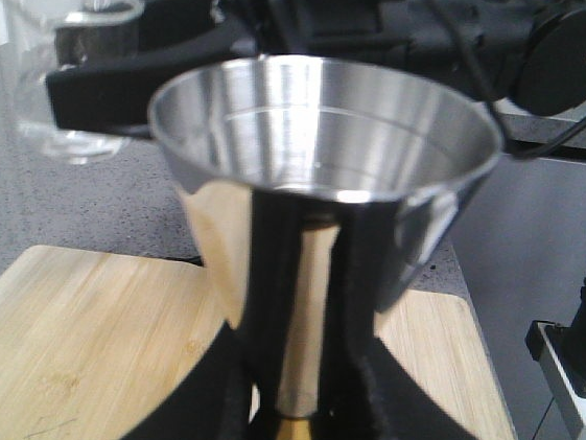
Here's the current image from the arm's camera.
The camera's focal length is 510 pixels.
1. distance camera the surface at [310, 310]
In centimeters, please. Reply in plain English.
Roughly 7.2 cm.
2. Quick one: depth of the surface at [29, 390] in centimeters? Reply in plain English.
Close to 23.9 cm.
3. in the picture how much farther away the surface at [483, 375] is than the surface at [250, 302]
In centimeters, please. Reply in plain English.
Around 19.9 cm deeper.
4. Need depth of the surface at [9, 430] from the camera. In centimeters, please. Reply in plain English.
It's 22.1 cm away.
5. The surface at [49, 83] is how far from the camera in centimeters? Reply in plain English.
About 17.7 cm from the camera.
